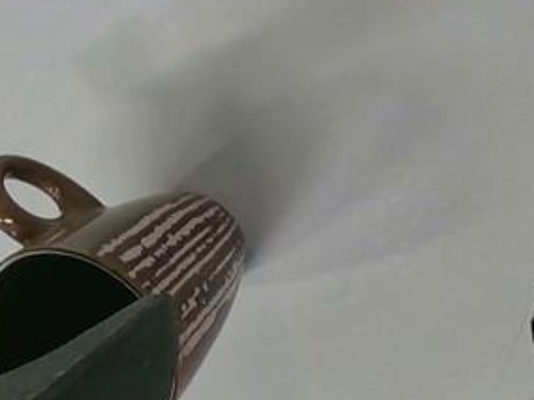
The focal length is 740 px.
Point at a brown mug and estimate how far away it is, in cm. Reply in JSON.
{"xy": [94, 256], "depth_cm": 20.7}
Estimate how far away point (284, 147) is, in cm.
27.4
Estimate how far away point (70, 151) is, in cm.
29.7
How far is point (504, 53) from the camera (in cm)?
24.3
